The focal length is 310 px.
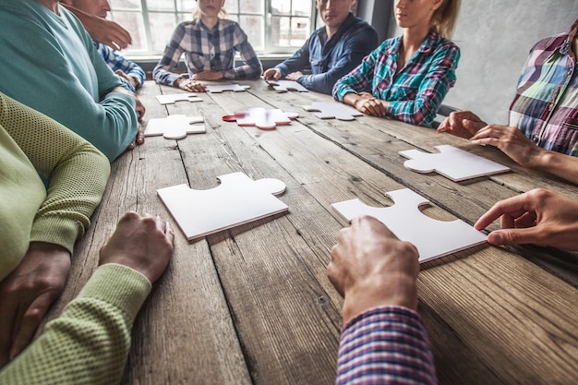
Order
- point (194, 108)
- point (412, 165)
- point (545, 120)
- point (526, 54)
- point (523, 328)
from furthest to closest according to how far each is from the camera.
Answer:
point (526, 54) → point (194, 108) → point (545, 120) → point (412, 165) → point (523, 328)

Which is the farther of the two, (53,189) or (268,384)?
(53,189)

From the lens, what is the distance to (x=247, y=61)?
8.92ft

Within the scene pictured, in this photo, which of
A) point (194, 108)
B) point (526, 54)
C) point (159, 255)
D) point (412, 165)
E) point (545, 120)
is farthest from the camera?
point (526, 54)

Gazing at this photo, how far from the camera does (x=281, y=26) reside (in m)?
3.88

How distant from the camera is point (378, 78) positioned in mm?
1869

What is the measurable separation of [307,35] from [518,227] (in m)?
4.08

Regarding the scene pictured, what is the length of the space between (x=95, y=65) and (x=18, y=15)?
56cm

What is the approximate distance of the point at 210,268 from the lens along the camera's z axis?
0.54 m

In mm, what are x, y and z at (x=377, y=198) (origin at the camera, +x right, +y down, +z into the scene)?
(228, 17, 790)

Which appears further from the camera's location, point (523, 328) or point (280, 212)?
point (280, 212)

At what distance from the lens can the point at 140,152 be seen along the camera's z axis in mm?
1043

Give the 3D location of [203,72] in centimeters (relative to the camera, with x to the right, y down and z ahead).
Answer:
(-67, -95, 242)

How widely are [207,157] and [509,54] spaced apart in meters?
2.73

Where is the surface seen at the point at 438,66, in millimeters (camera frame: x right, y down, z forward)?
(738, -621, 1515)

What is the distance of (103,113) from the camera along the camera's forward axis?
94 centimetres

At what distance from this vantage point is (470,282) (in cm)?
52

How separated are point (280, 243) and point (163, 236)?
221mm

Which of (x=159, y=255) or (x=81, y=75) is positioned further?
(x=81, y=75)

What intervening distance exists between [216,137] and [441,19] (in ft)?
4.45

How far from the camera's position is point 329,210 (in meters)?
0.73

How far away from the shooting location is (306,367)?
0.38 meters

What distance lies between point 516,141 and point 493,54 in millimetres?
2114
